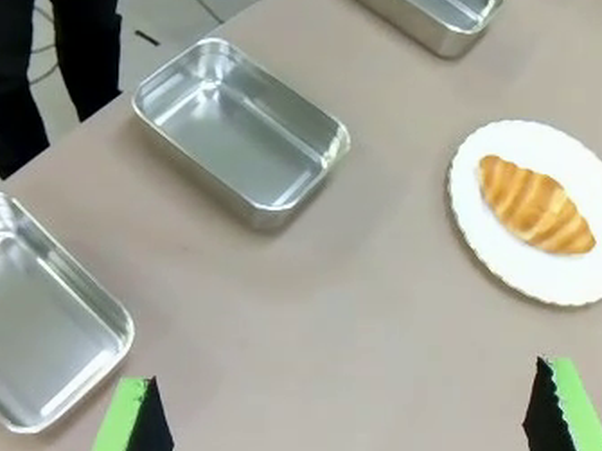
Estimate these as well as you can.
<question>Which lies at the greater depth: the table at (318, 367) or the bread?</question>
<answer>The bread</answer>
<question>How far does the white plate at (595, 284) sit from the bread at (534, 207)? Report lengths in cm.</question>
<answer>10.3cm</answer>
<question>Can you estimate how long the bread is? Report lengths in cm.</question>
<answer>14.1cm</answer>
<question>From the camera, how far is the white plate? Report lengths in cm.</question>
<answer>61.3cm</answer>
